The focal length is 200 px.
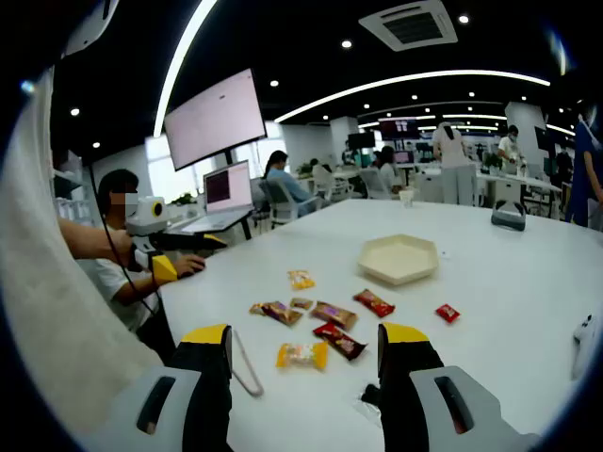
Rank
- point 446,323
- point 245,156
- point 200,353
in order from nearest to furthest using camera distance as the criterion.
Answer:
1. point 200,353
2. point 446,323
3. point 245,156

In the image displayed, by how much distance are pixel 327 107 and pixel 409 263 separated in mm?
5882

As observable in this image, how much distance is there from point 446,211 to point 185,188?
4.715 meters

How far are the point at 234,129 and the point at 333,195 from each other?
243.6cm

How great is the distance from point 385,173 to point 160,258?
231.1 centimetres

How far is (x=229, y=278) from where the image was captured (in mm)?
540

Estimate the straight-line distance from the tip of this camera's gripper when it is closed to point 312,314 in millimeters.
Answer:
244

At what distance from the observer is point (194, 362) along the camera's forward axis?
0.063 meters

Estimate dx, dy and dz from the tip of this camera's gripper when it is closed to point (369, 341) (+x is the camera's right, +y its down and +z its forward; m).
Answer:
(0.089, 0.112, 0.138)

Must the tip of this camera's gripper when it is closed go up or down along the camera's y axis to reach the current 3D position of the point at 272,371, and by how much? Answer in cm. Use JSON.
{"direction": "down", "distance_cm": 14.8}

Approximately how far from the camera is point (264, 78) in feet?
9.552

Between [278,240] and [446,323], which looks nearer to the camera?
[446,323]

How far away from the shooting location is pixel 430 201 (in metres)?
2.274

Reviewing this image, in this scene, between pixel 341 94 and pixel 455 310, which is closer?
pixel 455 310

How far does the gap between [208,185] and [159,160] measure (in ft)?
12.625

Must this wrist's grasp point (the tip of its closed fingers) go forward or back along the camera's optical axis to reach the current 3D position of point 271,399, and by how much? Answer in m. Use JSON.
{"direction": "forward", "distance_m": 0.064}

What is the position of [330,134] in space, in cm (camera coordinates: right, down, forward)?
(84.9, -336.7, 615.7)

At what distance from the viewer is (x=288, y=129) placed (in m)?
5.318

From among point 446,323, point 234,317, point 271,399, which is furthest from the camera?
point 234,317

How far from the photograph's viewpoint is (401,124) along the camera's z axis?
240.4 centimetres

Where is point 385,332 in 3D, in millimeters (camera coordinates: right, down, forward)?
(39, 48, 82)

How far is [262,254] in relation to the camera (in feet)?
2.192

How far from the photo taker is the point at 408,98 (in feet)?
13.358

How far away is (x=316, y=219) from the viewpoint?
0.959 m

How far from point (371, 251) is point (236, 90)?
842 mm

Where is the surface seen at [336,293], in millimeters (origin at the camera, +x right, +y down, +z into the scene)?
(66, 127, 403)

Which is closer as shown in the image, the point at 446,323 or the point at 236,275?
the point at 446,323
